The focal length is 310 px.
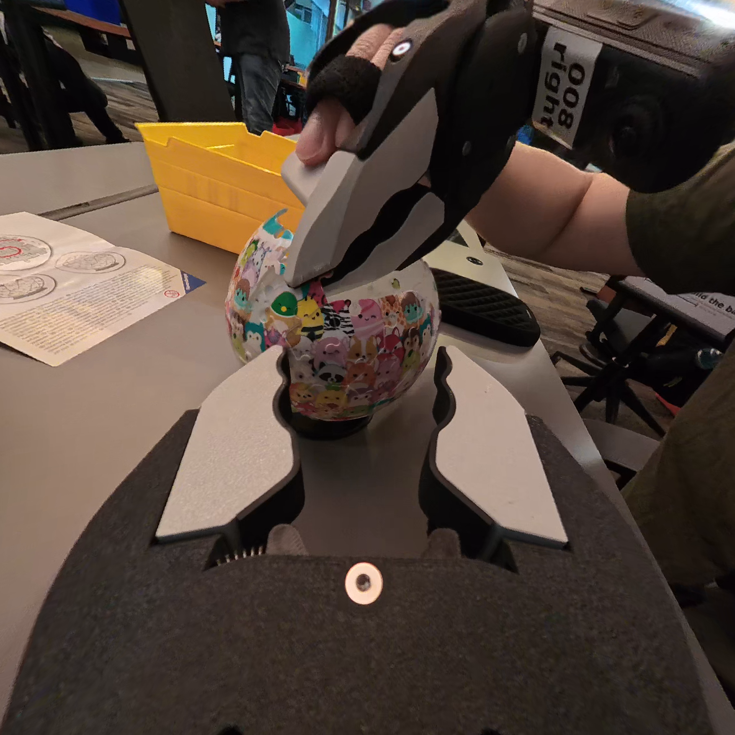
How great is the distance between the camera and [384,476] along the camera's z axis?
0.205 meters

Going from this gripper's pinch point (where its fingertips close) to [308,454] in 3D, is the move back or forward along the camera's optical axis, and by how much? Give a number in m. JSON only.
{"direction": "forward", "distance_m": 0.058}

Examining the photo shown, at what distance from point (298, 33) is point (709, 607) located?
715.9 cm

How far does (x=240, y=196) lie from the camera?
0.323m

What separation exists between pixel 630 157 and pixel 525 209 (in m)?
0.189

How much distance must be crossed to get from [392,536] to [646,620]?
0.469 ft

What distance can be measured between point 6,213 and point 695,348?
61.75 inches

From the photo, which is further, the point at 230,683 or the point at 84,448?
the point at 84,448

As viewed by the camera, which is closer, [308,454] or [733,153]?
[308,454]

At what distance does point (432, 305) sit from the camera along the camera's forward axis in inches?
6.73

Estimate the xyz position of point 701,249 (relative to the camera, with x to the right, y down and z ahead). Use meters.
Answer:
(0.273, -0.097, 0.253)

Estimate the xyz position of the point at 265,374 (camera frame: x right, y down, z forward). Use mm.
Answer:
(-35, 3, 105)

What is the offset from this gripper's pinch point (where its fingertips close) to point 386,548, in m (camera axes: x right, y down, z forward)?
(0.011, 0.109, 0.028)

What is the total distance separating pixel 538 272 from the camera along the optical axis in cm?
311.8

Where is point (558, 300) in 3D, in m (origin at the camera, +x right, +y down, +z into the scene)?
(1.638, -0.572, 2.641)

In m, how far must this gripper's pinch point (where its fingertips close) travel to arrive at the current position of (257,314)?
0.054

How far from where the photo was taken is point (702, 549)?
22.3 centimetres

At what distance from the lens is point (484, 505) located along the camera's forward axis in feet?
0.215

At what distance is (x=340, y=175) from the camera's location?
11.7 centimetres

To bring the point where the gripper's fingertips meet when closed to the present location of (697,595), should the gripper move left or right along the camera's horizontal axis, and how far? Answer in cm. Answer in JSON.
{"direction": "right", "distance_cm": 23.5}

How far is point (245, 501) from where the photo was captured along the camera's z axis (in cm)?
6.5

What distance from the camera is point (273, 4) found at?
175.5cm

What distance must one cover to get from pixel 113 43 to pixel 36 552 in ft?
8.366

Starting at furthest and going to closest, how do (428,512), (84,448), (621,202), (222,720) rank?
(621,202)
(84,448)
(428,512)
(222,720)

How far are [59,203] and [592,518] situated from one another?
54.3 cm

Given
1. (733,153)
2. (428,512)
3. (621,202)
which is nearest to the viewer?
(428,512)

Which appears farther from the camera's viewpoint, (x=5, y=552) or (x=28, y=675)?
(x=5, y=552)
